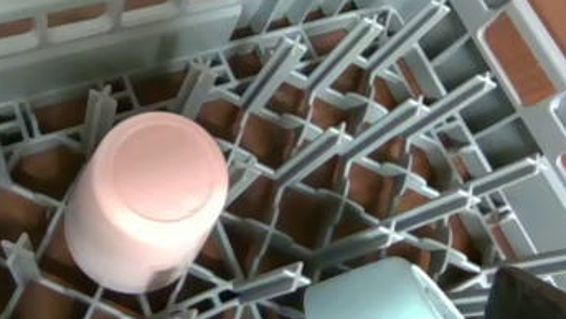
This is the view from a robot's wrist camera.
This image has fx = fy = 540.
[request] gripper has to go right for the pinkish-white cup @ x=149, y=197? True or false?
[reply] false
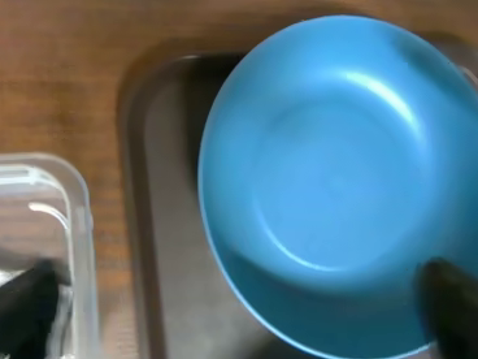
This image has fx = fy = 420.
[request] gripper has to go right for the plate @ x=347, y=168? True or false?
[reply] true
